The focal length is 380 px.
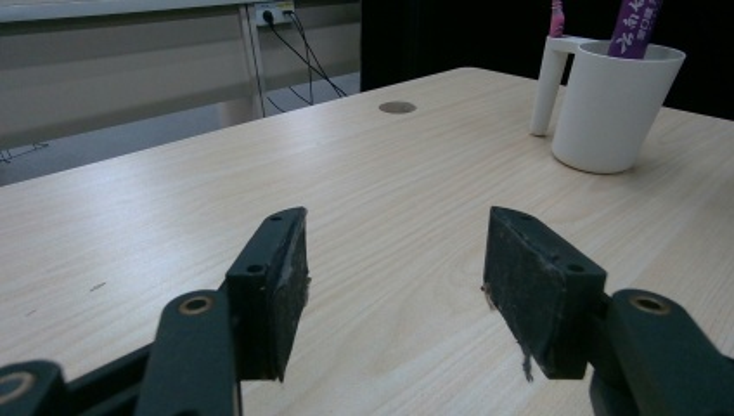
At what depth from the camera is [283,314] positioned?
3.06 inches

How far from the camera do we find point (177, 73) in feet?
4.57

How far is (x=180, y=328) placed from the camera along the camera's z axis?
6.0 centimetres

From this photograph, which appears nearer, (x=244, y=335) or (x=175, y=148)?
(x=244, y=335)

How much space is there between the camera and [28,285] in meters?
0.23

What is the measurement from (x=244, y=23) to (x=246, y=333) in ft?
5.35

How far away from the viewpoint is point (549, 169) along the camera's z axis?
34.0 cm

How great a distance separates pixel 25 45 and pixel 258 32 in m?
0.73

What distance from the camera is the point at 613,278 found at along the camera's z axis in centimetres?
22.4

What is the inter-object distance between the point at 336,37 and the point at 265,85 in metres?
0.41

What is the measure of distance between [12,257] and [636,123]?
467 millimetres

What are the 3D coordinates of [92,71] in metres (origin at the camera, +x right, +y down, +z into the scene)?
(-0.904, -0.450, 1.227)

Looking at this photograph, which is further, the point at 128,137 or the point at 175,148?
the point at 128,137

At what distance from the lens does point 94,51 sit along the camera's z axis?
3.965 feet

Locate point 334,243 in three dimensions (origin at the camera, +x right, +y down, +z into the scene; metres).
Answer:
(-0.022, 0.024, 0.256)

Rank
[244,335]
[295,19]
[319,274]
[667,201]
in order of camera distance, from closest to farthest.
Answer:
[244,335] < [319,274] < [667,201] < [295,19]

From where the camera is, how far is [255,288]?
70 millimetres

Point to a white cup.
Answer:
(610, 111)
